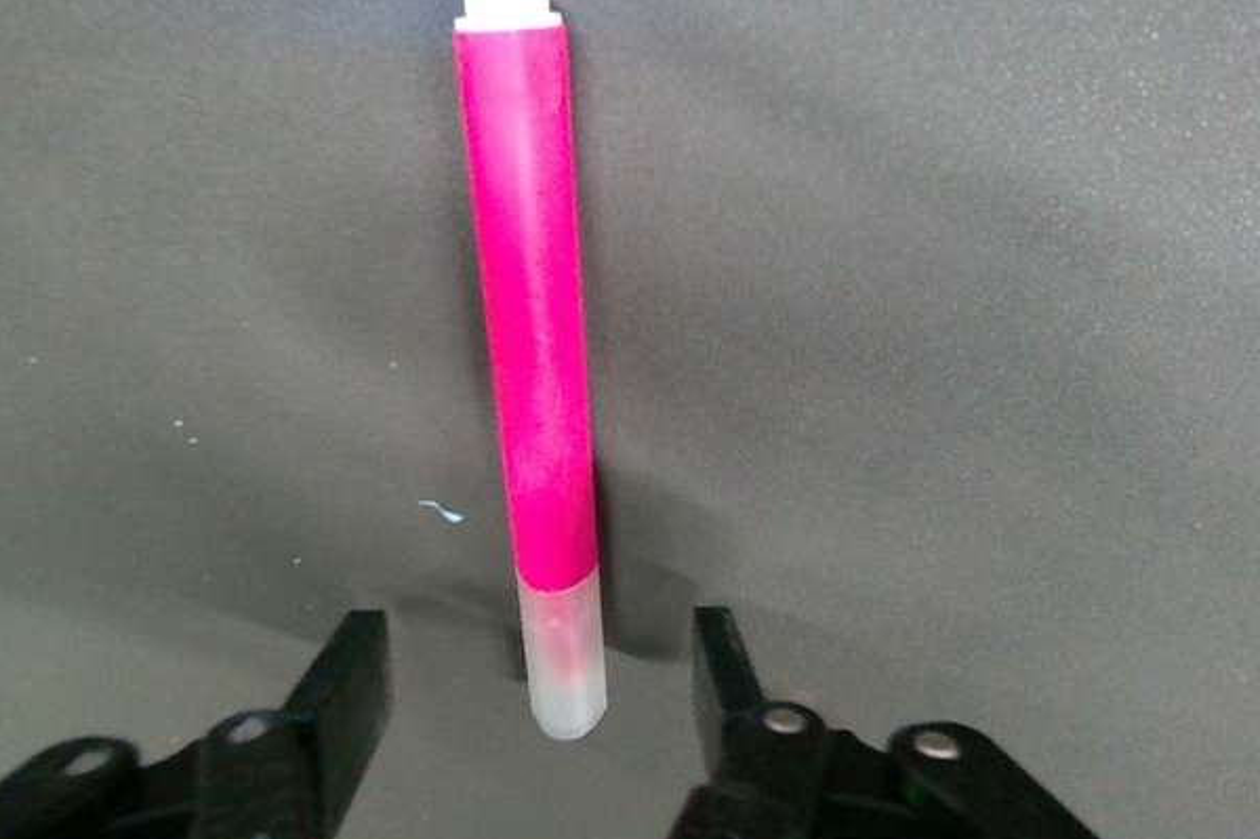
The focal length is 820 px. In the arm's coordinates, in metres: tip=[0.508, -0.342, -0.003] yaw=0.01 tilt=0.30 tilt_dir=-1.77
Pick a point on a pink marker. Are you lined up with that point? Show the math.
Pink marker: pixel (510, 34)
Going straight down, the gripper lands at: (542, 683)
Offset right in the image ~ 0.002 m
Offset up in the image ~ 0.121 m
Image right, in the arm's axes = (cos(yaw), sin(yaw)) = (cos(0.01), sin(0.01)) = (1.000, 0.010)
Image up, in the arm's axes = (-sin(yaw), cos(yaw)) = (-0.010, 1.000)
Move = offset right * image right + offset up * image up = 0.002 * (1.000, 0.010) + 0.121 * (-0.010, 1.000) = (0.001, 0.121) m
New position = tip + move = (0.508, -0.342) + (0.001, 0.121) = (0.509, -0.221) m
Distance to move = sqrt(0.001**2 + 0.121**2) = 0.121 m
Lined up (within 0.02 m)? 0.121 >= 0.02, so no
